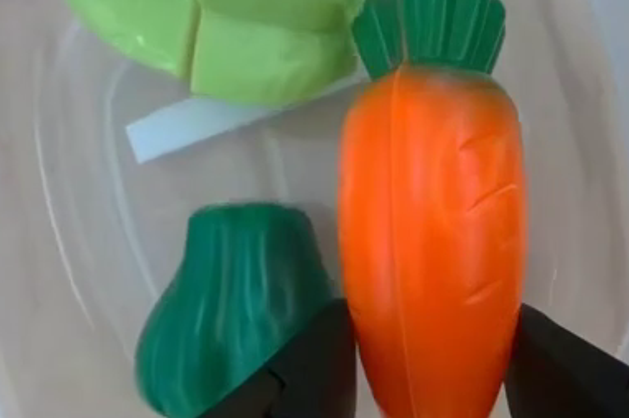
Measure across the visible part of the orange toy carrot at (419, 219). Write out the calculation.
Real size ~ 3.4 cm
Endpoints: (340, 219), (524, 219)
Size in the image = 524 - 340 = 184 px
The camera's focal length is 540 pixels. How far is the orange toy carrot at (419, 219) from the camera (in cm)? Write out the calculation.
Distance from the camera = focal length * real size / size in the image = 540 * 3.4 / 184 = 10.0 cm
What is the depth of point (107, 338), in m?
0.161
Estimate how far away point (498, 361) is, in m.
0.097
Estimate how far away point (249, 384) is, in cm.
7.1
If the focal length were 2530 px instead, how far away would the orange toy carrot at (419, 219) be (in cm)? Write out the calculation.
Distance from the camera = focal length * real size / size in the image = 2530 * 3.4 / 184 = 46.8 cm
